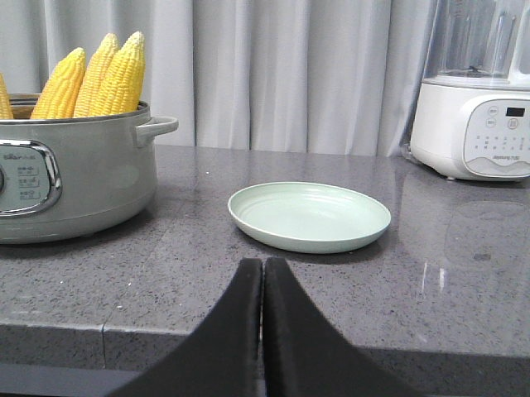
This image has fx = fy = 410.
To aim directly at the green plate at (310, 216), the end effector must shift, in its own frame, down.
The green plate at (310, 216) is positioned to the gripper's right.
